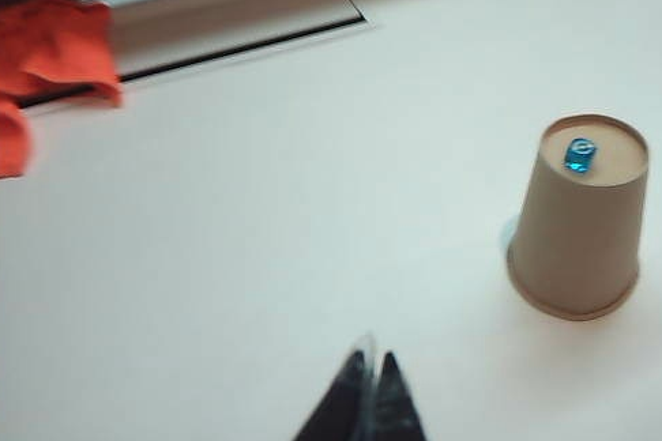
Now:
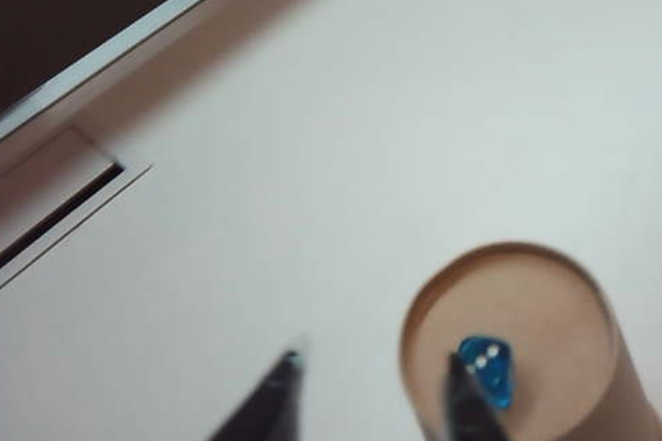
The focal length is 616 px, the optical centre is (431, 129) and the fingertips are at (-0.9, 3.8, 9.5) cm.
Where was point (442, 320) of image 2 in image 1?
[570, 132]
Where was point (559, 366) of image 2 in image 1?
[612, 169]
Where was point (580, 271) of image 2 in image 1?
[642, 143]
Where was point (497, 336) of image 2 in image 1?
[594, 143]
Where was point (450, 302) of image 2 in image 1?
[576, 129]
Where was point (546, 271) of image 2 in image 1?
[626, 137]
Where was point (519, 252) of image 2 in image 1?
[617, 127]
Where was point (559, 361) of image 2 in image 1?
[614, 168]
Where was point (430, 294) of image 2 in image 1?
[568, 123]
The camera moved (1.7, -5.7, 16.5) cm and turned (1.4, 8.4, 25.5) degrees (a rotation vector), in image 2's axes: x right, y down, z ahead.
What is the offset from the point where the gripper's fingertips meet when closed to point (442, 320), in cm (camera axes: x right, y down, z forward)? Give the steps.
In image 1: (570, 132)
Lens distortion: small
Without the rotation = (570, 132) rotated by (-1.4, -8.4, -25.5) degrees = (472, 107)
Disparity in y = 107 − 320 = -213 px
Pixels from centre = 107 − 129 = -22 px
Depth = (focal length × move down − pixels from centre × move ahead) ÷ disparity = (616 × (-5.7) − (-22) × 16.5) ÷ (-213) = (-3511.2 − (-363)) ÷ (-213) = -3148.2 ÷ (-213) = 14.8 cm
Right of the camera = (x − centre x) × depth ÷ focal length = (442 − 431) × 14.8 ÷ 616 = 0.3 cm
Down from the camera = (y − centre y) × depth ÷ focal length = (320 − 129) × 14.8 ÷ 616 = 4.6 cm
From the fingertips = (right, down, depth) − fingertips = (0.3, 4.6, 14.8) − (-0.9, 3.8, 9.5) = (1.2, 0.8, 5.3) cm
Between the fingers? no
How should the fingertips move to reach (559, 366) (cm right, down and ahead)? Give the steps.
In image 1: (612, 169)
Lens distortion: small
Without the rotation = (612, 169) rotated by (-1.4, -8.4, -25.5) degrees = (523, 122)
Disparity in y = 122 − 366 = -244 px
Pixels from centre = 122 − 129 = -7 px
Depth = (focal length × move down − pixels from centre × move ahead) ÷ disparity = (616 × (-5.7) − (-7) × 16.5) ÷ (-244) = (-3511.2 − (-115.5)) ÷ (-244) = -3395.7 ÷ (-244) = 13.9 cm
Right of the camera = (x − centre x) × depth ÷ focal length = (559 − 431) × 13.9 ÷ 616 = 2.9 cm
Down from the camera = (y − centre y) × depth ÷ focal length = (366 − 129) × 13.9 ÷ 616 = 5.3 cm
From the fingertips = (right, down, depth) − fingertips = (2.9, 5.3, 13.9) − (-0.9, 3.8, 9.5) = (3.8, 1.5, 4.4) cm
Between the fingers? no
